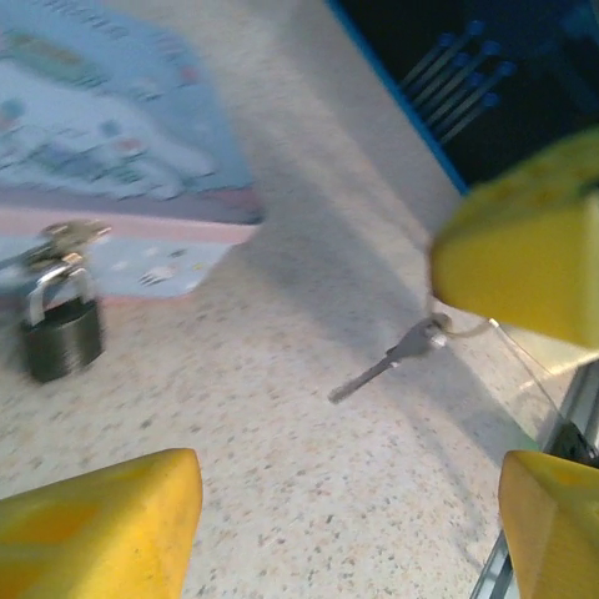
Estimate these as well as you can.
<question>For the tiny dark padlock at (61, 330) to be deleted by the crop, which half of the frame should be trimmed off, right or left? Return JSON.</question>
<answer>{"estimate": "left"}</answer>
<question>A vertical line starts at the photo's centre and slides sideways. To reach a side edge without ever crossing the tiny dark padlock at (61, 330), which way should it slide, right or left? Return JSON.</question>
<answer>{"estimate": "right"}</answer>
